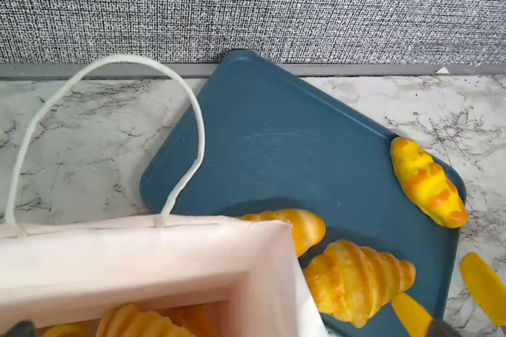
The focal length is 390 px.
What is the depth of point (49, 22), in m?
0.484
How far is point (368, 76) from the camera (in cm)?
59.3
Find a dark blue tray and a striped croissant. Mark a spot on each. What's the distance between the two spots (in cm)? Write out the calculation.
Dark blue tray: pixel (298, 152), depth: about 50.9 cm
Striped croissant: pixel (355, 277), depth: about 38.4 cm
Gap across the image: about 11.0 cm
Depth gap = 50.9 - 38.4 = 12.5 cm
Distance = sqrt(gap across the image^2 + depth gap^2) = sqrt(11.0^2 + 12.5^2) = 16.7 cm
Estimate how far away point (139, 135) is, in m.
0.487
